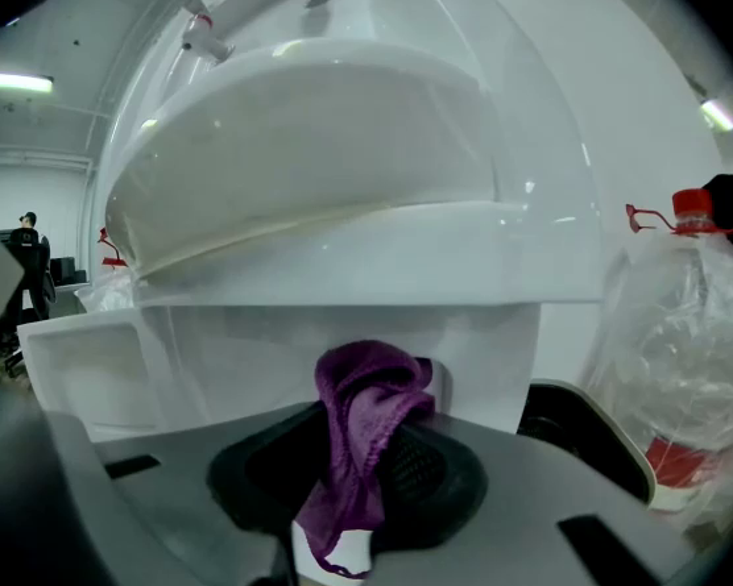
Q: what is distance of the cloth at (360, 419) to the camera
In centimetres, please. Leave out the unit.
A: 7.8
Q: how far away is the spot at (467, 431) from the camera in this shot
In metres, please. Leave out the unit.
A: 0.062
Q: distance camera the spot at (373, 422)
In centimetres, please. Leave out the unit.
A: 7.5
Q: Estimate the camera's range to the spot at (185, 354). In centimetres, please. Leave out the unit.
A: 15.4
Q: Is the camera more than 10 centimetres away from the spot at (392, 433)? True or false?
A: False.
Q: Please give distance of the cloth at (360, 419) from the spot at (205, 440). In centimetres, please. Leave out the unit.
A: 6.2
